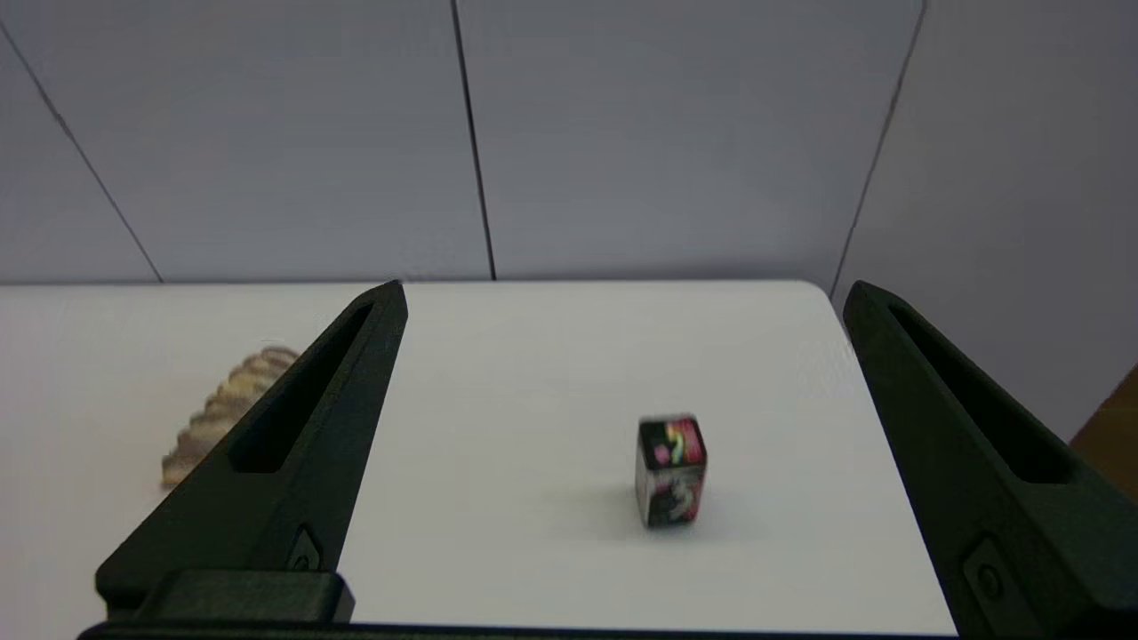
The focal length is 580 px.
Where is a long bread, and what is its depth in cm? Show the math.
Position in the image: (222, 410)
Endpoints: (161, 473), (281, 346)
Size in the image = √((281 − 161)² + (473 − 346)²) = 175 px
Physical size ≈ 14.3 cm
Distance = focal length × physical size ÷ size in the image = 580 × 14.3 ÷ 175 = 47.4 cm
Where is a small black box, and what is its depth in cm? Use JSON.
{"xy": [671, 468], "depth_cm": 37.1}
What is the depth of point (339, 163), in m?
0.575
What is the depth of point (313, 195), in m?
0.599
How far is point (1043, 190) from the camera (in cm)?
60.7
